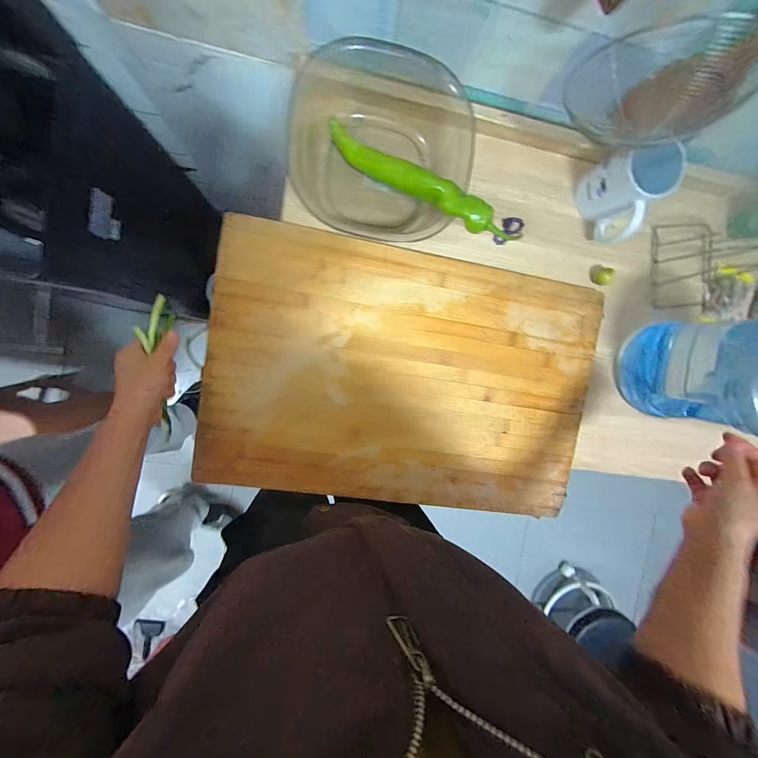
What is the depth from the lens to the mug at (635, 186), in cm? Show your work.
Edges: (574, 203), (687, 159)
Actual size across the view ≈ 17.0 cm
Apparent size = √((687 − 574)² + (203 − 159)²) = 121 px
Focal length ≈ 330 px
Depth = focal length × actual size / apparent size = 330 × 17.0 / 121 = 46.4 cm
